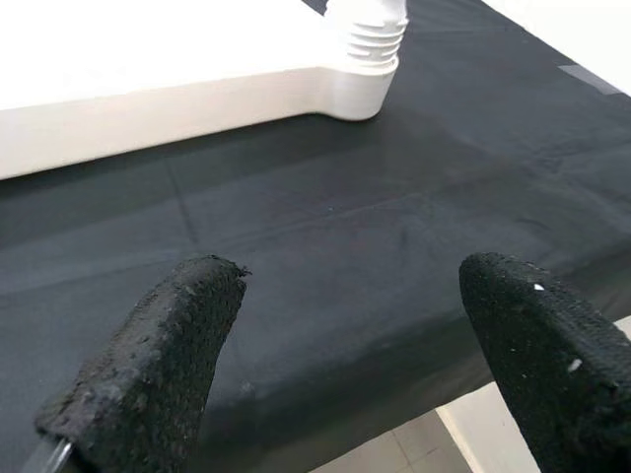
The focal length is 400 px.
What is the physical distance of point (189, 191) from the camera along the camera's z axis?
9.03 inches

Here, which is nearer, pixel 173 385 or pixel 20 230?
pixel 173 385

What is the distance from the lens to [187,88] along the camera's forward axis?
23.1 centimetres

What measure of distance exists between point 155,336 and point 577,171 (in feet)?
1.075

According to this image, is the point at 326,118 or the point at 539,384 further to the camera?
the point at 326,118

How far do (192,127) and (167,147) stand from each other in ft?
0.066

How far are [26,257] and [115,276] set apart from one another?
1.71 inches

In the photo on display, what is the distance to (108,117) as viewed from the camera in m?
0.221

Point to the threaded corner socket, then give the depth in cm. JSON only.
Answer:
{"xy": [368, 39], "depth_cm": 25.4}

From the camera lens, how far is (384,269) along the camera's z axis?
0.213 m

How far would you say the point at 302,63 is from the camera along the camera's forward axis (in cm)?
25.8

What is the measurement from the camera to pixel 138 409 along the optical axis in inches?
2.27

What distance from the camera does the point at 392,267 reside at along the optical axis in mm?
215

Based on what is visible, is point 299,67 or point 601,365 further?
point 299,67

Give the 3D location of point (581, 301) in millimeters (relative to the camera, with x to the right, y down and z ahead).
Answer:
(47, 12, 70)

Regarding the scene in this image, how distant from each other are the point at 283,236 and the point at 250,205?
29 mm

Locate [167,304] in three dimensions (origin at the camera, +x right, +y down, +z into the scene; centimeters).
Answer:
(-2.6, 1.2, 7.1)

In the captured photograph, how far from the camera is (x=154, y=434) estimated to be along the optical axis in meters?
0.061
